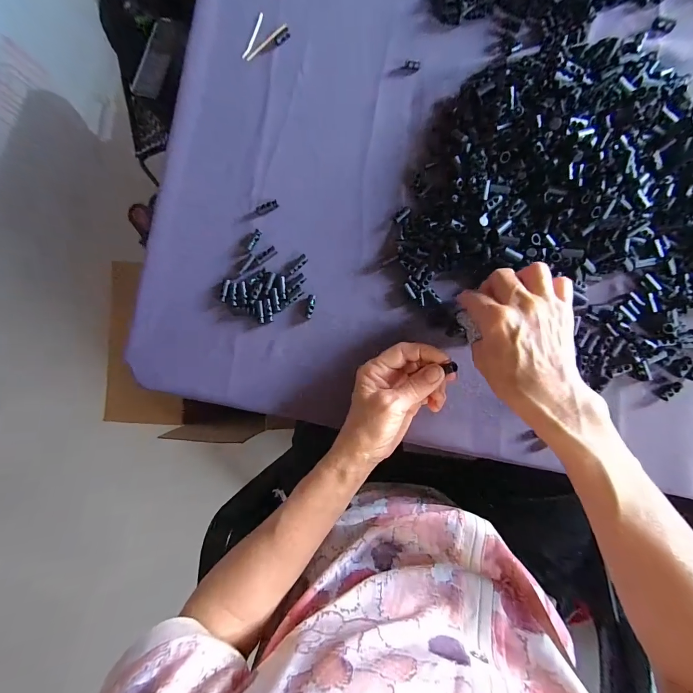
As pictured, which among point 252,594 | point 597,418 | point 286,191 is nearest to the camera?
point 597,418

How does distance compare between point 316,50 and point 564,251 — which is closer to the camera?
point 564,251

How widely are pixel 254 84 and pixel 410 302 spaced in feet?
1.031

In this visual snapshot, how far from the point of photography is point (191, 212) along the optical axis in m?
0.370

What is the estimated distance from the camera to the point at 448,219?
1.048 ft

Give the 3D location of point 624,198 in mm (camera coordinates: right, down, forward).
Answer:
(246, -131, 297)

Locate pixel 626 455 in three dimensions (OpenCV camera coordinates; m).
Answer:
(0.197, 0.077, 0.236)

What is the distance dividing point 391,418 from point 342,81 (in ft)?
1.196

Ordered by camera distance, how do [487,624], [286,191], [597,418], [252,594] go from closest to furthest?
1. [597,418]
2. [487,624]
3. [252,594]
4. [286,191]

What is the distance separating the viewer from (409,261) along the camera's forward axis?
33.4cm

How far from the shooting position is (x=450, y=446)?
0.321m

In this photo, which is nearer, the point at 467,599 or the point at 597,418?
the point at 597,418

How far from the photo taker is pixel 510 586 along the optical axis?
0.306 metres

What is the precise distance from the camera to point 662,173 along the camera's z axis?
0.979 feet

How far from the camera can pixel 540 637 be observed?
9.56 inches

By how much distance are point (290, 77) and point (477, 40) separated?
20.1 centimetres

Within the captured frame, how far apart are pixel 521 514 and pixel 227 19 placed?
679mm

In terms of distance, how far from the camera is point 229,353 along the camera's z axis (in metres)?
0.362

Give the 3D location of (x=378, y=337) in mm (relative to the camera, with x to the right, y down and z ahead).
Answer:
(32, -10, 341)

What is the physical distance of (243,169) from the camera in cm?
37.9

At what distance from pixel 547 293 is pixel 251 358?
0.278 metres

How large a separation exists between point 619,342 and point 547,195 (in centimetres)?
14.8

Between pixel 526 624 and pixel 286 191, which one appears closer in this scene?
pixel 526 624
